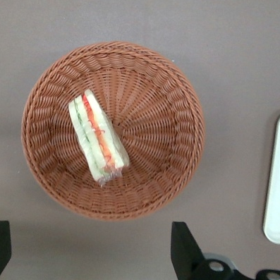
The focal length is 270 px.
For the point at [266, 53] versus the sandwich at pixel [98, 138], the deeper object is the point at [266, 53].
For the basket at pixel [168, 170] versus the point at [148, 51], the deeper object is the basket at pixel [168, 170].
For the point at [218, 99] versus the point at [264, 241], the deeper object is the point at [264, 241].
